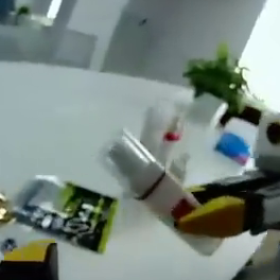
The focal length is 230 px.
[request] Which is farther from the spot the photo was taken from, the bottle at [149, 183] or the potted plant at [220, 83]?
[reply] The potted plant is deeper.
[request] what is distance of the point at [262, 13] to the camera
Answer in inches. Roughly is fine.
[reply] Its depth is about 79 inches.
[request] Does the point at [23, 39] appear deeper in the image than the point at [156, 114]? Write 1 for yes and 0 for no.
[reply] 1
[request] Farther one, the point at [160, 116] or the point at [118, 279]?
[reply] The point at [160, 116] is the farther one.
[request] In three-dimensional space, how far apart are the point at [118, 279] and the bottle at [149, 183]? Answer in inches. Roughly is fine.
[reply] That's roughly 7 inches.
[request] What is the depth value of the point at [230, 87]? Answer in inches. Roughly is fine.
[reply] 40 inches.
